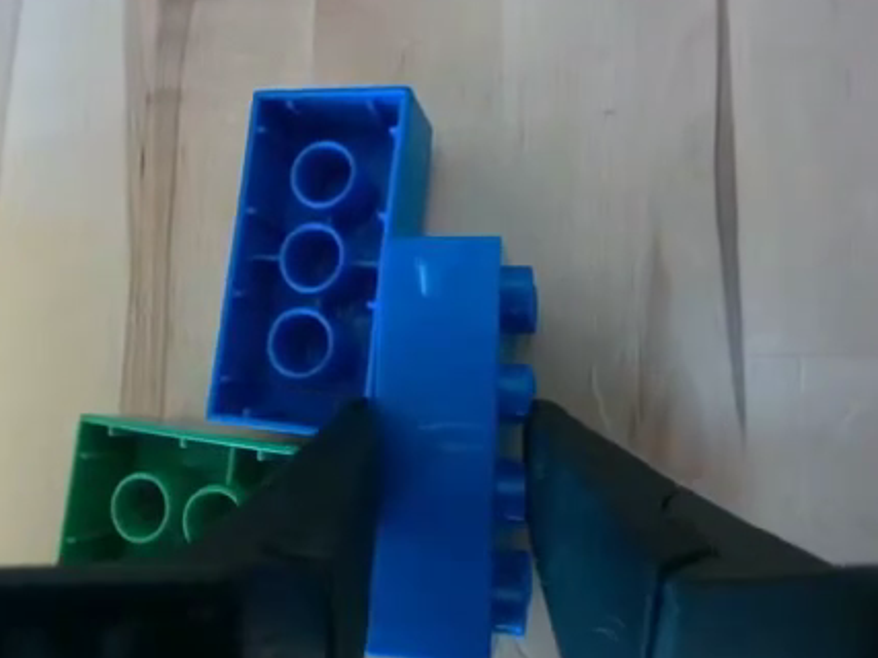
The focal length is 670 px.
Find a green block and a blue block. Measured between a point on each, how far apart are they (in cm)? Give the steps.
Green block: pixel (163, 478), depth: about 12.3 cm
Blue block: pixel (336, 169), depth: about 12.7 cm
Gap across the image: about 6.6 cm
Depth gap = 12.7 - 12.3 = 0.4 cm
Straight-line distance = sqrt(gap across the image^2 + depth gap^2) = sqrt(6.6^2 + 0.4^2) = 6.6 cm
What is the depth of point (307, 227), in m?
0.120
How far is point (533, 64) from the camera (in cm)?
13.7
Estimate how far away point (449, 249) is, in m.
0.106
